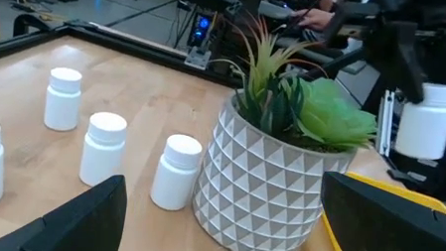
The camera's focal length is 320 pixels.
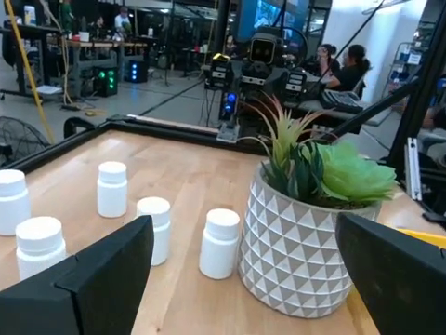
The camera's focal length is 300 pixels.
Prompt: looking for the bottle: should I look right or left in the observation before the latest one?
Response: Right.

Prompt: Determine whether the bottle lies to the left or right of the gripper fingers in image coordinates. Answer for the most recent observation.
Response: Left.

